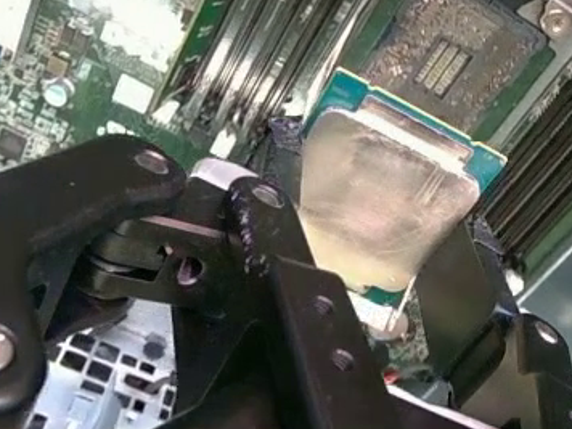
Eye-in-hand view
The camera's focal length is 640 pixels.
Based on this photo, what's the distance between the spot at pixel (x=95, y=79) and the cpu at (x=381, y=196) in cm? Best guess: 14.6 centimetres.
Based on this photo, what's the distance between the spot at pixel (x=203, y=240) and the spot at pixel (x=288, y=211) in cm? Best guess: 1.7 centimetres.
Based on this photo, what's the distance between the spot at pixel (x=90, y=77) and the spot at pixel (x=460, y=63) in cm? Best guess: 13.7 centimetres.
Based on this photo, what's the distance between the spot at pixel (x=386, y=103) and the spot at pixel (x=267, y=240) in cm? Best guess: 5.2 centimetres.
Depth ordering question: the cpu at (x=381, y=196) in front of the spot at pixel (x=288, y=211) relative to the camera? No.
What is the range offset of the spot at pixel (x=90, y=77) behind the spot at pixel (x=203, y=240) in cm? About 14.2 centimetres further away.
